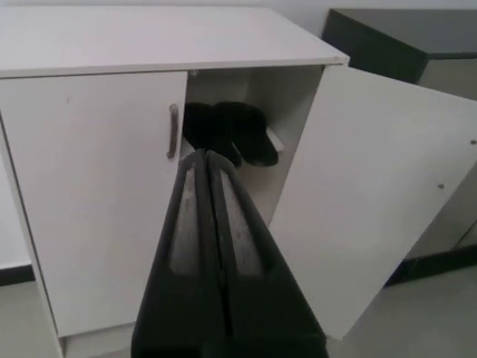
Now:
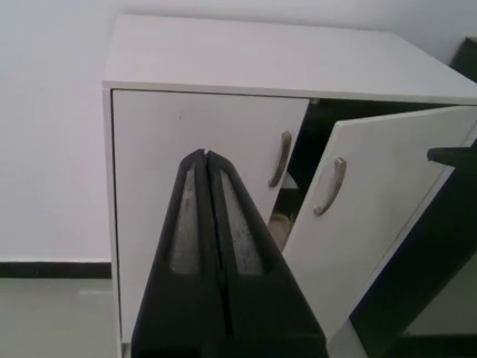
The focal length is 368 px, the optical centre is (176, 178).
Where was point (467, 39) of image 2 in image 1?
[331, 10]
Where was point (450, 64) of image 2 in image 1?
[320, 32]
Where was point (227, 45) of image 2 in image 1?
[112, 29]
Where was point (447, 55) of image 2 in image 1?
[318, 24]
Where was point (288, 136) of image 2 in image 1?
[175, 108]
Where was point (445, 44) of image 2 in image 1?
[315, 15]
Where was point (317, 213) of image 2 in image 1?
hidden
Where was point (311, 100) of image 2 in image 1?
[190, 72]
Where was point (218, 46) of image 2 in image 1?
[103, 30]
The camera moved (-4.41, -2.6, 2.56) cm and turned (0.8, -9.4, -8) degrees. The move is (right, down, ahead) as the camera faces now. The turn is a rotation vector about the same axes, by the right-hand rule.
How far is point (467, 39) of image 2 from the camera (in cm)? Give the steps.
In image 1: (331, 10)
Lens distortion: small
Without the rotation = (331, 10) rotated by (-0.8, 9.4, 8) degrees = (431, 30)
Disparity in x = 431 - 467 = -36 px
Pixels from centre = 431 - 176 = 255 px
Depth = (focal length · move right - pixels from centre · move ahead) / disparity = (368 · (-4.41) - 255 · 2.56) / (-36) = (-1622.88 - 652.8) / (-36) = -2275.68 / (-36) = 63.2 cm
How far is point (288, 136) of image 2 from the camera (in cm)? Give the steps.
In image 1: (175, 108)
Lens distortion: small
Without the rotation = (175, 108) rotated by (-0.8, 9.4, 8) degrees = (245, 117)
Disparity in x = 245 - 288 = -43 px
Pixels from centre = 245 - 176 = 69 px
Depth = (focal length · move right - pixels from centre · move ahead) / disparity = (368 · (-4.41) - 69 · 2.56) / (-43) = (-1622.88 - 176.64) / (-43) = -1799.52 / (-43) = 41.8 cm
